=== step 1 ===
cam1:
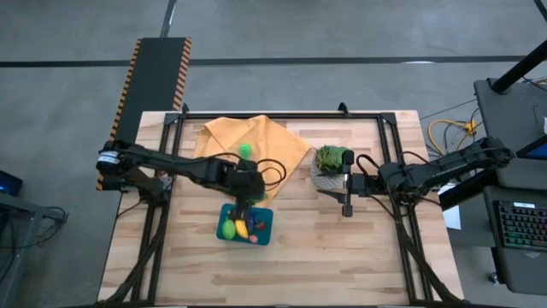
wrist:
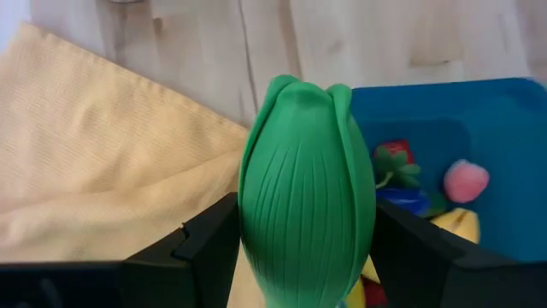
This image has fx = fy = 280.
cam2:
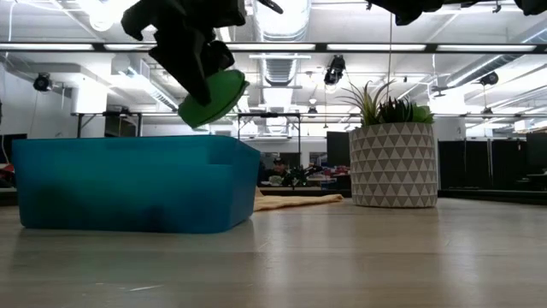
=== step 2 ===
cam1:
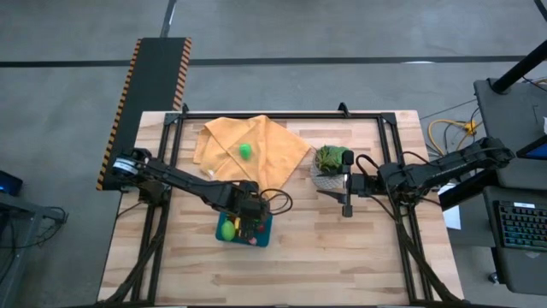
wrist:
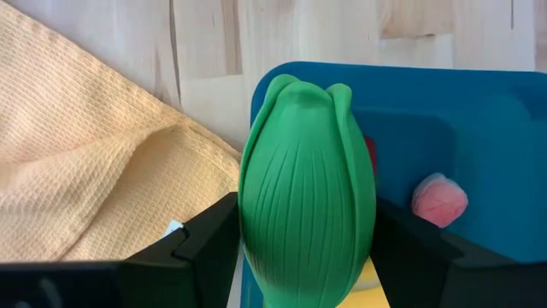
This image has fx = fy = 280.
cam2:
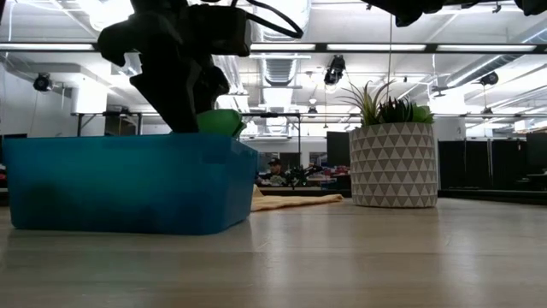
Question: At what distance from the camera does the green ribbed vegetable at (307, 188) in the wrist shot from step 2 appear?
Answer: 3.0 inches.

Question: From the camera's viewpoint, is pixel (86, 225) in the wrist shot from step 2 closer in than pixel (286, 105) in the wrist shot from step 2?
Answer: No.

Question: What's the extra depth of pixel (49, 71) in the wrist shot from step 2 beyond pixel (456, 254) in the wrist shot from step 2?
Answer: 5.1 inches.

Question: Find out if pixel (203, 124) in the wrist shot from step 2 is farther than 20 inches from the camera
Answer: No.

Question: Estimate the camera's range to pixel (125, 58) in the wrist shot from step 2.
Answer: 7.4 inches.

